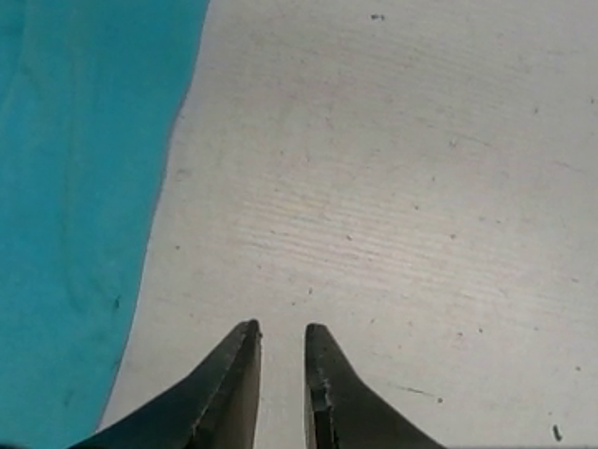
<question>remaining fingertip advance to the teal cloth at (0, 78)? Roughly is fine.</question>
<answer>Around 20 centimetres to go.</answer>
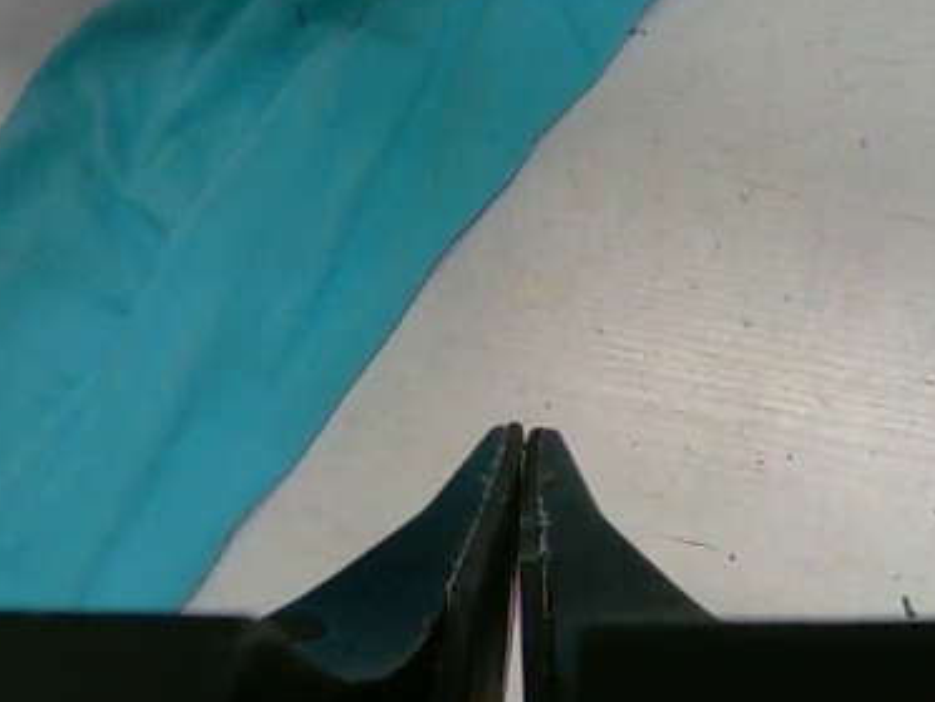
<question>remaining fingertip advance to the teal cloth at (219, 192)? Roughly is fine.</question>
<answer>Around 21 centimetres to go.</answer>
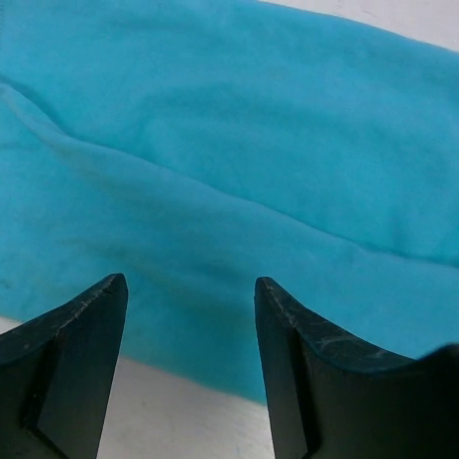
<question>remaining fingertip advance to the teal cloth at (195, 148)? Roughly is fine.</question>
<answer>Around 8 centimetres to go.</answer>
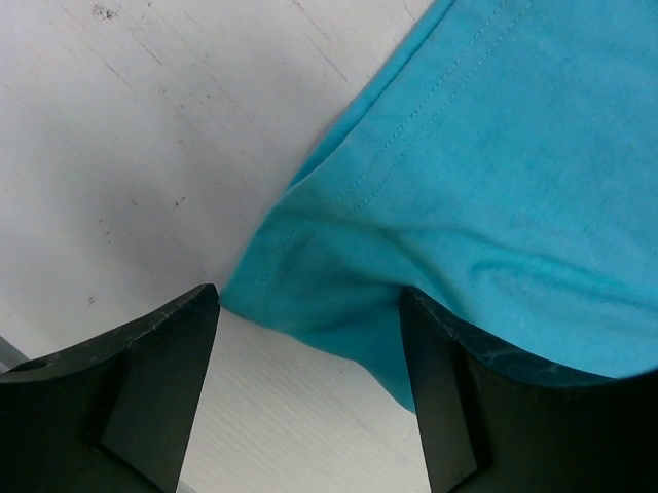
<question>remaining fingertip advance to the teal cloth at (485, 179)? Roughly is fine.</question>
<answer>Around 2 centimetres to go.</answer>
